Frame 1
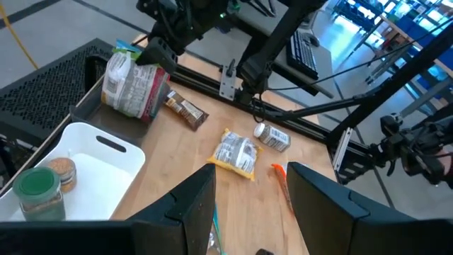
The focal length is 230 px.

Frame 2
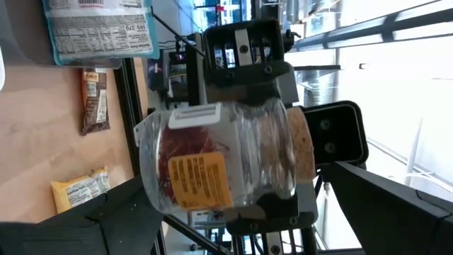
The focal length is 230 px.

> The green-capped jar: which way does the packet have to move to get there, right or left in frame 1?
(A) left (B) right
A
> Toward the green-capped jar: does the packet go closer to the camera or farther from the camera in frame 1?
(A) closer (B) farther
A
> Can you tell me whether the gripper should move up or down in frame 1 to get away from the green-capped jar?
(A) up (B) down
A
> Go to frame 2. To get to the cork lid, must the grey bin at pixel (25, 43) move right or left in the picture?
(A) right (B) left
A
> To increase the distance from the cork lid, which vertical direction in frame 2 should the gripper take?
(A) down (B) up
A
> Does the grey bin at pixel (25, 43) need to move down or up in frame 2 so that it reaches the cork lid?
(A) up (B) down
B
